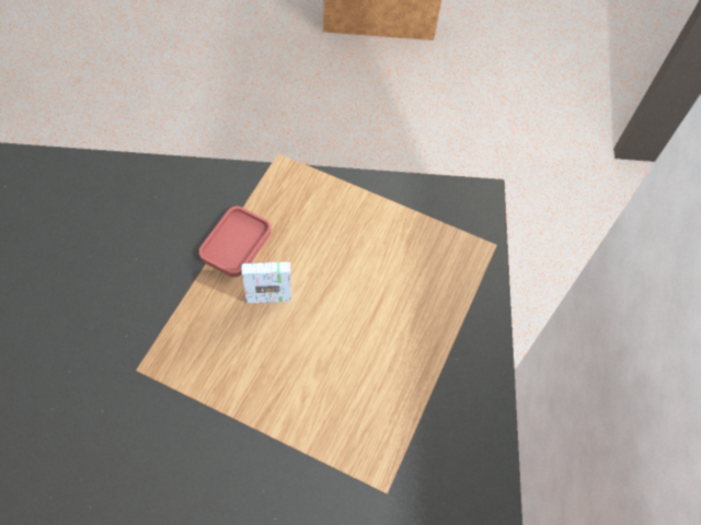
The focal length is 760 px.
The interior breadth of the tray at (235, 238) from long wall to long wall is 5.8 centimetres.
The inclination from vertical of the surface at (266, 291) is 0°.
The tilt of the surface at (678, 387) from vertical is 0°.
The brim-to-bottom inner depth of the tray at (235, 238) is 0.8 centimetres.
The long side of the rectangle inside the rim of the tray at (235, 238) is 8.5 centimetres.
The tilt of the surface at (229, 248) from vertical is 90°.
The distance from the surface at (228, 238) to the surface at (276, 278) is 13.0 centimetres.
